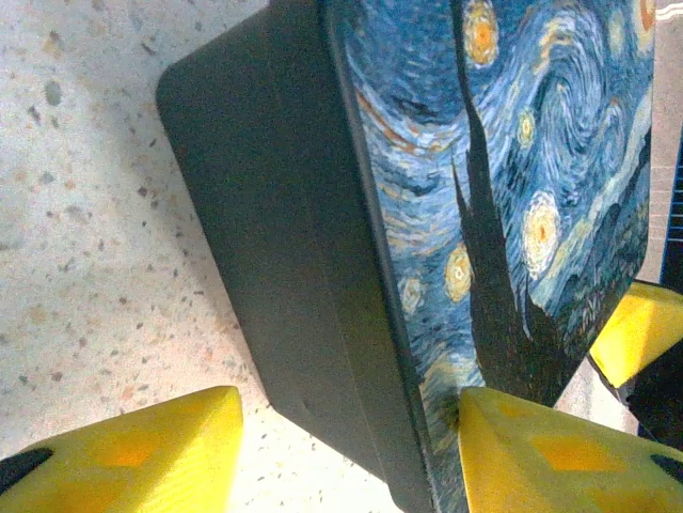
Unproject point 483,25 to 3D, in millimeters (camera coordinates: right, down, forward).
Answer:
(27, -44, 78)

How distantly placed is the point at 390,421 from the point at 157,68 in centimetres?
10.7

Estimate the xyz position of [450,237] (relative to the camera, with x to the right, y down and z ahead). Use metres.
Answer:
(0.021, -0.003, 0.080)

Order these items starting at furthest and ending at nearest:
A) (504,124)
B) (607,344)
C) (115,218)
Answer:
(607,344) > (115,218) > (504,124)

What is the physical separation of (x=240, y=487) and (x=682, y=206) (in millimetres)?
739

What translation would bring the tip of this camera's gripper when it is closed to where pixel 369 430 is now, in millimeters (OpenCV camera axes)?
(5, 5, 0)

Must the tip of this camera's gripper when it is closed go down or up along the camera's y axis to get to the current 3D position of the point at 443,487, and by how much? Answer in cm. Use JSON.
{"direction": "down", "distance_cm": 1.7}

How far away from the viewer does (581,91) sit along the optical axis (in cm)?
11.3

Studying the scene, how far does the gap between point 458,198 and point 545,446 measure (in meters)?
0.045

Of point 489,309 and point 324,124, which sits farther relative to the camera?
point 489,309

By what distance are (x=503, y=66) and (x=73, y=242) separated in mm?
108

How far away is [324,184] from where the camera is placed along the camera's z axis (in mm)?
68

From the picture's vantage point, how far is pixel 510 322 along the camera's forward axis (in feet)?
0.335

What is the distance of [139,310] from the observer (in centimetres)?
11.5

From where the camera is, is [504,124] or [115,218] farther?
[115,218]

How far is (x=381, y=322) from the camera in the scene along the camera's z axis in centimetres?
7.4

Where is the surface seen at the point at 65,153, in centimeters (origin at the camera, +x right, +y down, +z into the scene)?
(-6.7, -2.5, 10.0)

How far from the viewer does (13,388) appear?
0.320 ft

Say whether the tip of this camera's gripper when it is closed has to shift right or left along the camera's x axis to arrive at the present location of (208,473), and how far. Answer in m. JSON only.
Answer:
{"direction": "left", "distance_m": 0.025}

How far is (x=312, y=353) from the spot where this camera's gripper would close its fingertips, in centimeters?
1.7

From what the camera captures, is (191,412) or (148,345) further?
(148,345)

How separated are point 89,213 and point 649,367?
0.257 m

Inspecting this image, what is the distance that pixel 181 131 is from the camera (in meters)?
0.104

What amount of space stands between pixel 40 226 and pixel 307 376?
7.6 centimetres

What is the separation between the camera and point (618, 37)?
0.128 meters

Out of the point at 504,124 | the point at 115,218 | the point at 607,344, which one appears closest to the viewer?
the point at 504,124

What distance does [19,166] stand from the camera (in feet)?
0.309
